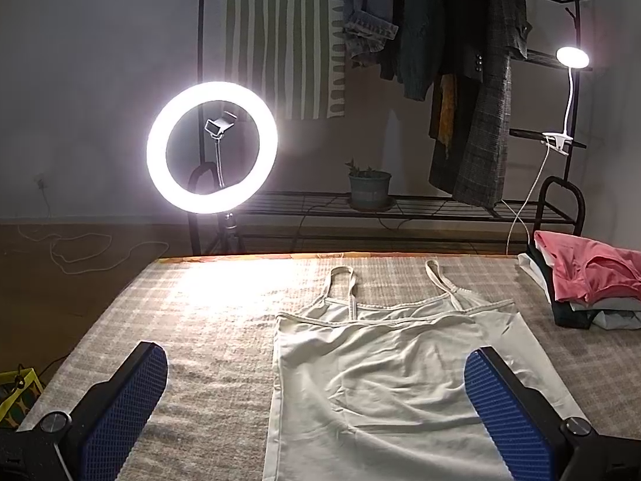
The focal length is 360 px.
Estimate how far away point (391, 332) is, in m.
0.484
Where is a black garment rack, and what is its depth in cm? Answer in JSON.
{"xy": [576, 24], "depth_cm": 93.5}
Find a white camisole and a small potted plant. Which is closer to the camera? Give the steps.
White camisole: pixel (398, 430), depth ≈ 33.3 cm
Small potted plant: pixel (369, 185), depth ≈ 122.9 cm
Comparison: 33.3 < 122.9
Closer to the camera: white camisole
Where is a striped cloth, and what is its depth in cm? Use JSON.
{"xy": [282, 10], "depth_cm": 101.5}
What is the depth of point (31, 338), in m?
0.900
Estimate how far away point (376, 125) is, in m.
1.558
